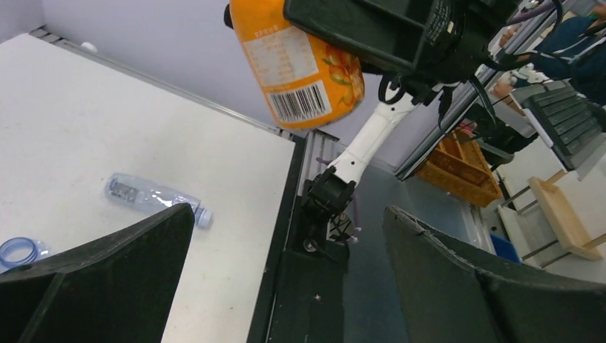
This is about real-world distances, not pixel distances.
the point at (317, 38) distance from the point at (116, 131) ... 64.0 cm
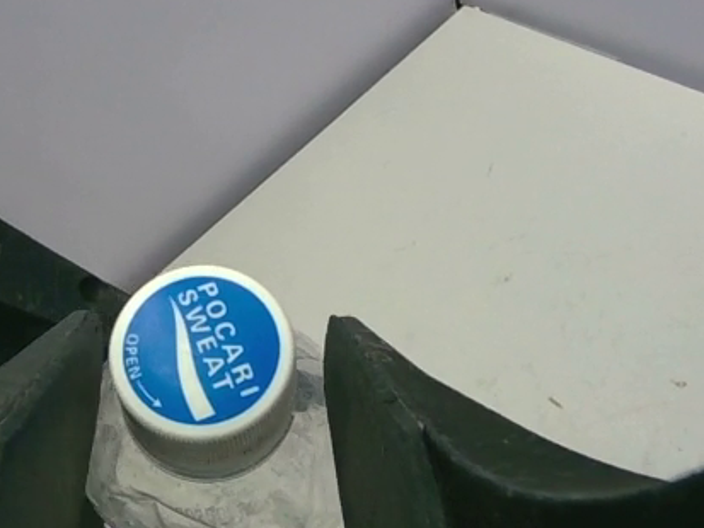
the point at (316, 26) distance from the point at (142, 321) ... 72.5 cm
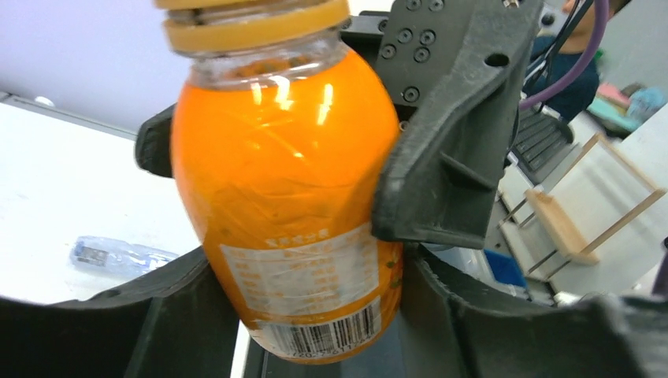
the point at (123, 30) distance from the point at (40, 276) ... 51.5 cm
